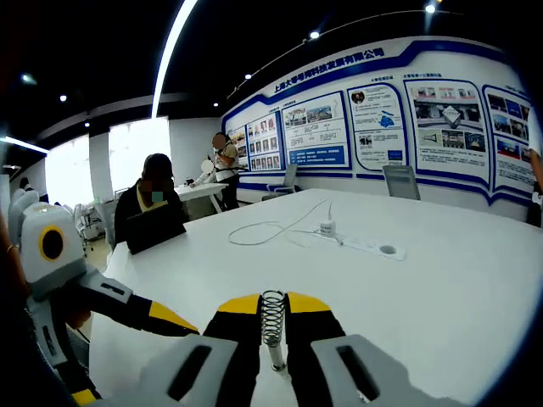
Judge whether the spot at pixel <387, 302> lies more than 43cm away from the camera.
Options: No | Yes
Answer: No
